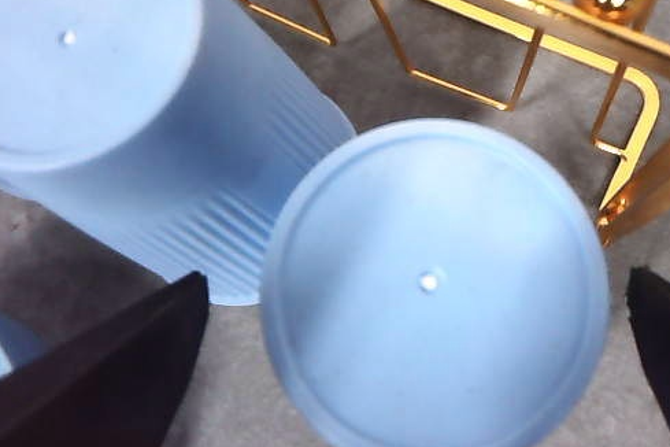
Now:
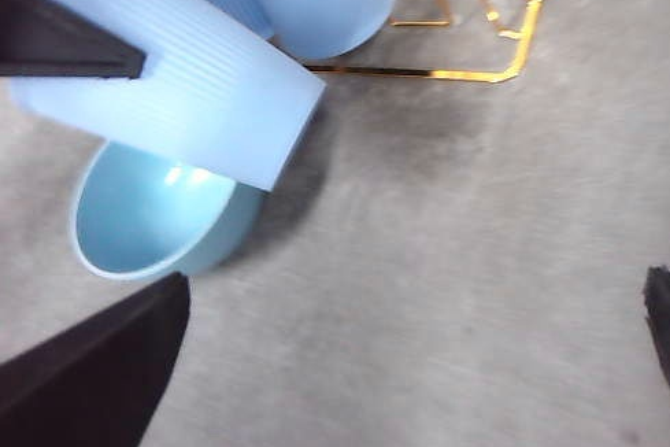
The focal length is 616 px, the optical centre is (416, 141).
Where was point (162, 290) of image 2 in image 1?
on the gripper
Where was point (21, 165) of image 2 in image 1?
out of view
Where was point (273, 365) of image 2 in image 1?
out of view
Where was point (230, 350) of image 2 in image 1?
out of view
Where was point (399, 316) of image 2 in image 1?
out of view
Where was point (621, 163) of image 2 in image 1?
out of view
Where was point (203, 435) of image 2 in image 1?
out of view
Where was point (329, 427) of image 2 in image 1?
out of view
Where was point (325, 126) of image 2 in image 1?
[211, 334]
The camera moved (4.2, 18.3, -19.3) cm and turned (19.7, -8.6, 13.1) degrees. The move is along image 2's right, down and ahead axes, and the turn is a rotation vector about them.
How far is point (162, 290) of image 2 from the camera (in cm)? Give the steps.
Same point in image 1: it moves with the camera, so can't triangulate
Depth ≈ 11.2 cm
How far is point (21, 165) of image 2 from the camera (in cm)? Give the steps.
Same point in image 1: out of view, so can't triangulate
Depth ≈ 51.4 cm
